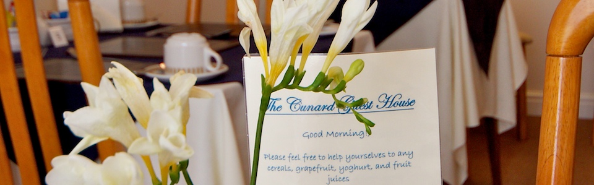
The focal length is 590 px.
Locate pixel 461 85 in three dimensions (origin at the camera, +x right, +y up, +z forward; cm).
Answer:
(47, 2, 167)

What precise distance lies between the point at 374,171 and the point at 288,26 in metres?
0.20

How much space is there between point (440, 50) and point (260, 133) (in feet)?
4.52

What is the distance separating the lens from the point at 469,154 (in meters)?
2.65

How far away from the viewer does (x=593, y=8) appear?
0.50 metres

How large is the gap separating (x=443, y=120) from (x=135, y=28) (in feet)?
3.09

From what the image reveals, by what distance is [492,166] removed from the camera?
2.12m

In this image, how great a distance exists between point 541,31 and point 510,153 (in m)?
0.77

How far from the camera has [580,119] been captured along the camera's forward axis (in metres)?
3.13

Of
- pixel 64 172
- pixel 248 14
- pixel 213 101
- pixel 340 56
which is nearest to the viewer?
pixel 64 172

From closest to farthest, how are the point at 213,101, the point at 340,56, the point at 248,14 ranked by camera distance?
the point at 248,14, the point at 340,56, the point at 213,101

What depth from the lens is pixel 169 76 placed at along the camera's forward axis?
40.1 inches

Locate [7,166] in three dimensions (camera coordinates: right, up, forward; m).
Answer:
(-0.47, -0.12, 0.96)

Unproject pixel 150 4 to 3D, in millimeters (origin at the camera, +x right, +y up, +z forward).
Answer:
(-747, 448, 3004)

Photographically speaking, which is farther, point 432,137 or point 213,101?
point 213,101

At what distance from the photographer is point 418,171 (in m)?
0.52

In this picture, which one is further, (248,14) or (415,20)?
(415,20)

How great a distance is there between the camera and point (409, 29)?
1760 millimetres

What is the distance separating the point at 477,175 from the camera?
2416 millimetres

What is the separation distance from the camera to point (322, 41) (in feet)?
4.51

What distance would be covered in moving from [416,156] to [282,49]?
19 cm

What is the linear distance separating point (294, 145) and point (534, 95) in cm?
293

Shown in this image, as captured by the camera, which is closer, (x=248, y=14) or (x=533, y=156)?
(x=248, y=14)
